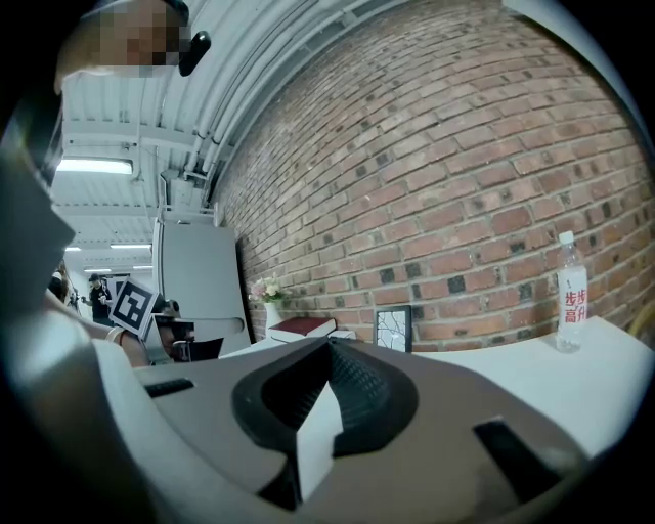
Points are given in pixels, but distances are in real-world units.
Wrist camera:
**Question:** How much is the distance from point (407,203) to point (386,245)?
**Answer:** Approximately 13.5 centimetres.

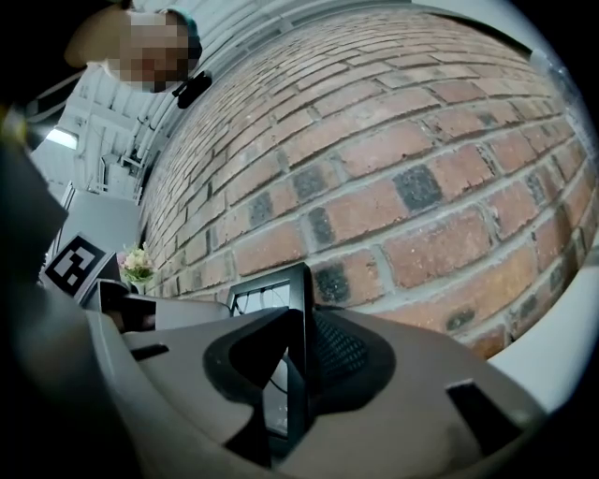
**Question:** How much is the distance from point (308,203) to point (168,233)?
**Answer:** Approximately 49.7 centimetres.

